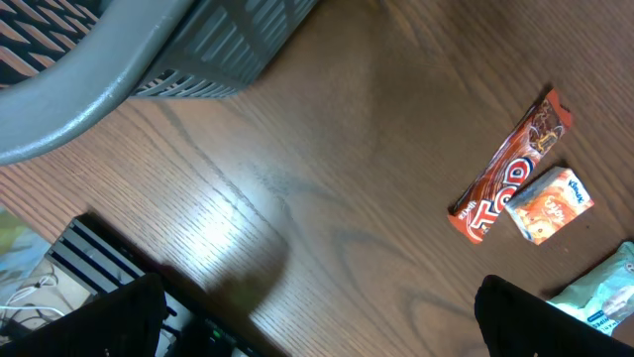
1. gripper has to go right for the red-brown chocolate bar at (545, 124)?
Yep
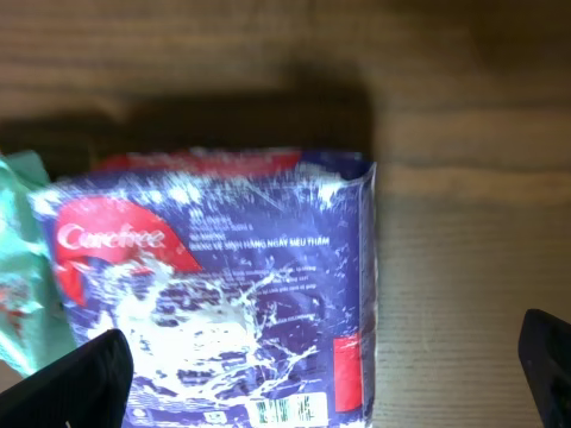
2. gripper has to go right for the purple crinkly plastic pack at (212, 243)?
Nope
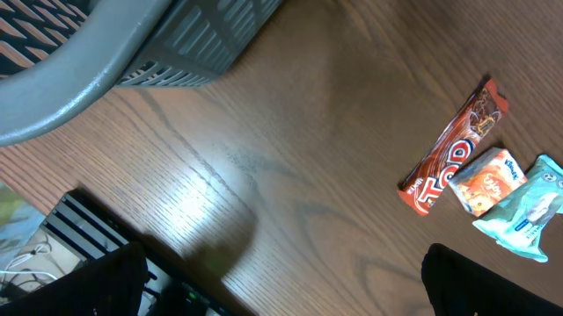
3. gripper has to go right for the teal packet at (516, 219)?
Yep
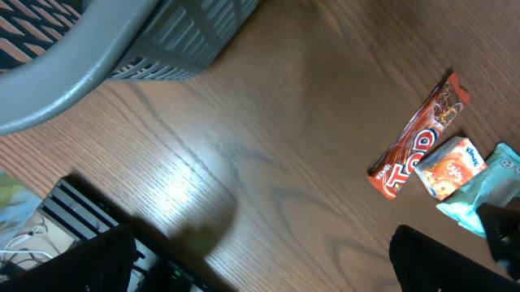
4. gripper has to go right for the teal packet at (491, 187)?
Yep
